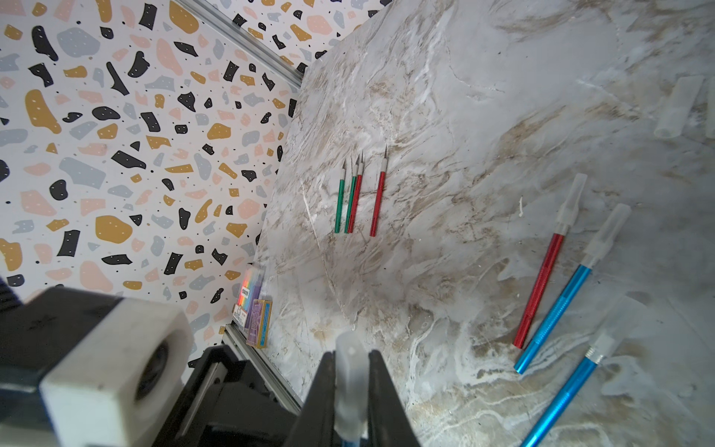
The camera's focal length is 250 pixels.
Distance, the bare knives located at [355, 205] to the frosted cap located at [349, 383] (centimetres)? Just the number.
34.4
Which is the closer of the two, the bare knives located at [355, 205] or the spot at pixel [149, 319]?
spot at pixel [149, 319]
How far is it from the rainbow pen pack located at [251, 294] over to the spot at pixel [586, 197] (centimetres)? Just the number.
61.9
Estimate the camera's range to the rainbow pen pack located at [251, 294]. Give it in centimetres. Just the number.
60.6
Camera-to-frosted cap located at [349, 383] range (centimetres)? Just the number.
8.0
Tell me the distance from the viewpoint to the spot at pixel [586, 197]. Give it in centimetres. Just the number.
20.4
